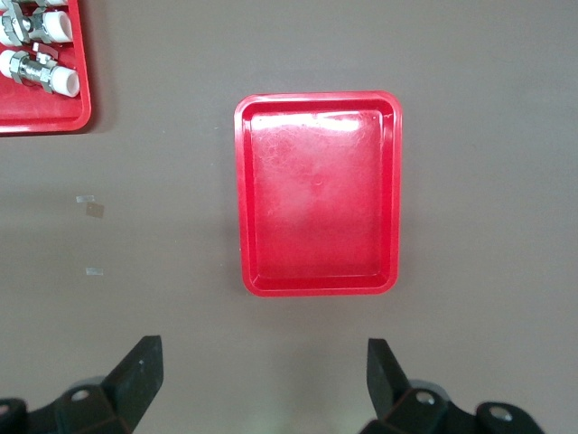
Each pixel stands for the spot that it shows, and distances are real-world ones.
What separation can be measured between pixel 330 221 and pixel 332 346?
0.778ft

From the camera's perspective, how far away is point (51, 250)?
618 mm

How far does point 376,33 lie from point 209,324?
571 mm

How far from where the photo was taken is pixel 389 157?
563 millimetres

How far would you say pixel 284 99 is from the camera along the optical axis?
1.774ft

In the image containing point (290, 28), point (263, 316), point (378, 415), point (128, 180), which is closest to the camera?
point (378, 415)

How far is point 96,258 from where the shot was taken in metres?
0.620

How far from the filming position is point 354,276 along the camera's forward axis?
2.019 feet

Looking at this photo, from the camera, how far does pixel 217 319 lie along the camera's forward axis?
63.9cm

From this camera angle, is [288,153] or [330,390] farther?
[330,390]

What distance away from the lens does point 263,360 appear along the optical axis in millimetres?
652

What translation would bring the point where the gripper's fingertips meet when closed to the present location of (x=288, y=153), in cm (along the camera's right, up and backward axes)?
(0.6, 16.8, -41.8)

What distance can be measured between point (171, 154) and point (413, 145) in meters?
0.404

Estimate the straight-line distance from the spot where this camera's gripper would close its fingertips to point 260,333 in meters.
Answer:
0.504

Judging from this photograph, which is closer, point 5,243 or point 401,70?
point 401,70

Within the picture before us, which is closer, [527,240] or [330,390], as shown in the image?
[527,240]

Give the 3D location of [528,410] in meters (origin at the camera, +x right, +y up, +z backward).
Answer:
(0.455, -0.369, -0.664)

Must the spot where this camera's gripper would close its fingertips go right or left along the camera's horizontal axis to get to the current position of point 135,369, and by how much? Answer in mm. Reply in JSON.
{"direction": "left", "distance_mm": 45}

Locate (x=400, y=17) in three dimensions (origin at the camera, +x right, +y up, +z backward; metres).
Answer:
(0.171, 0.315, -0.544)

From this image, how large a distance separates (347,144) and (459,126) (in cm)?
18.7

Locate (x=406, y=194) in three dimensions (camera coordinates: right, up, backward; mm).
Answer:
(196, 40, -593)

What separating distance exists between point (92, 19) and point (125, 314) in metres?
0.499

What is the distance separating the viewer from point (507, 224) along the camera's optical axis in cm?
60.1

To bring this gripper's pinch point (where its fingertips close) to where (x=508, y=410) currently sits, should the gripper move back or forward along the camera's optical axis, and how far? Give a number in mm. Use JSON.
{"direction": "back", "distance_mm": 68}

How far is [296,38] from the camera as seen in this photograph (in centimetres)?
55.1

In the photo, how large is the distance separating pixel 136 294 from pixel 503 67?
732 millimetres

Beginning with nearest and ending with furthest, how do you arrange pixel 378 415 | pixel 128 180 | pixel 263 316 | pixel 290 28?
1. pixel 378 415
2. pixel 290 28
3. pixel 128 180
4. pixel 263 316
